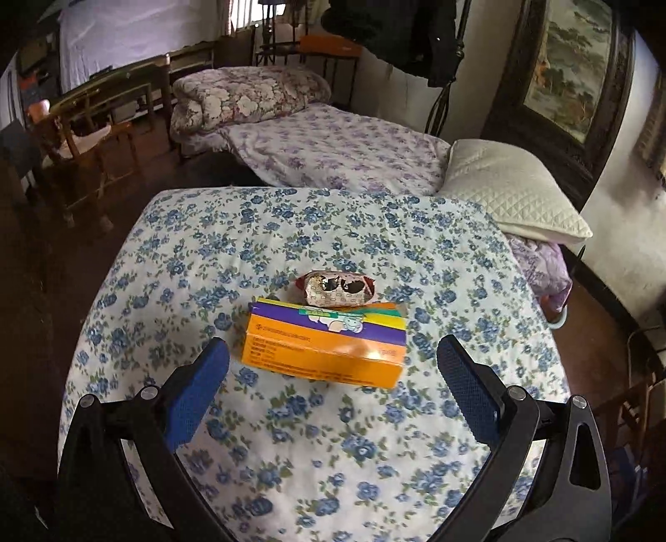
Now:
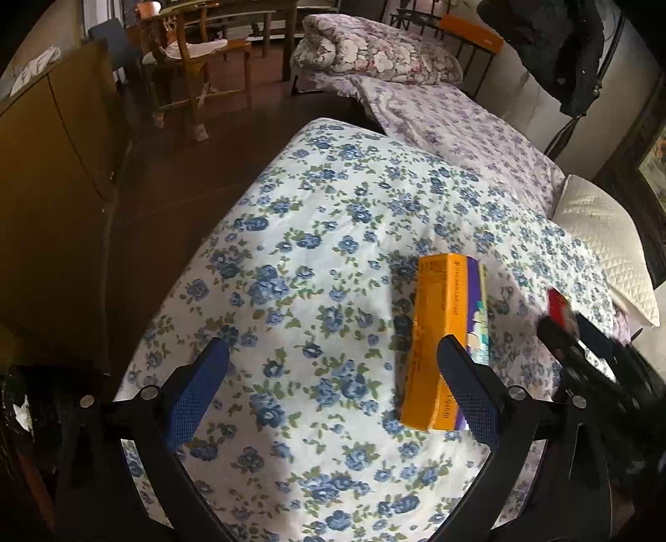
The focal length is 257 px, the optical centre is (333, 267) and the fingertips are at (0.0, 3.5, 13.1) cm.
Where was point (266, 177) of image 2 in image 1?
[115, 262]
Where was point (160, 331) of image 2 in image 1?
[69, 393]
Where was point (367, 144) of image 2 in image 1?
[188, 203]
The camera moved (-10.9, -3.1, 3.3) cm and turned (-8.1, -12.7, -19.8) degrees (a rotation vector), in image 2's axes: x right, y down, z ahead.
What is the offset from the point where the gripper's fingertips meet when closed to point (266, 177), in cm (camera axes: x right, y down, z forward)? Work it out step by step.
In image 1: (115, 262)
Lens distortion: too large to triangulate
Depth ~ 21.1 cm
Right of the camera ~ -5.9 cm
Down from the camera ~ -7.8 cm
Offset = (right, down, depth) - fingertips = (-5.9, -7.8, 21.1) - (0.0, 3.5, 13.1) = (-5.9, -11.3, 8.0) cm
Is that point where the fingertips would close? no
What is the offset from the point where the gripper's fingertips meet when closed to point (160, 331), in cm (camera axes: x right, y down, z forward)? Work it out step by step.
In image 1: (69, 393)
Lens distortion: too large to triangulate
Depth ~ 13.4 cm
Right of the camera ~ -11.1 cm
Down from the camera ~ 4.1 cm
Offset = (right, down, depth) - fingertips = (-11.1, 4.1, 13.4) - (0.0, 3.5, 13.1) = (-11.1, 0.6, 0.3) cm
Is that point where the fingertips would close? no
